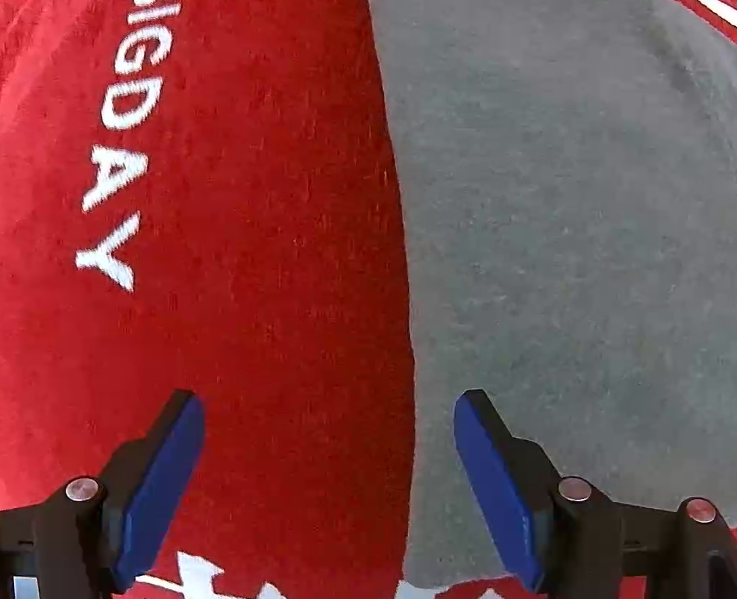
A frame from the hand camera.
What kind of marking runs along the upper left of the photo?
White capital letters
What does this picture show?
A gripper with two blue-padded fingers is held over a grey piece of fabric lying on a red cloth with white lettering and shapes.
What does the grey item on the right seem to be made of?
Soft fabric
Distance of the point seen at 585,231 from the lens? Round it.
Approx. 14 cm.
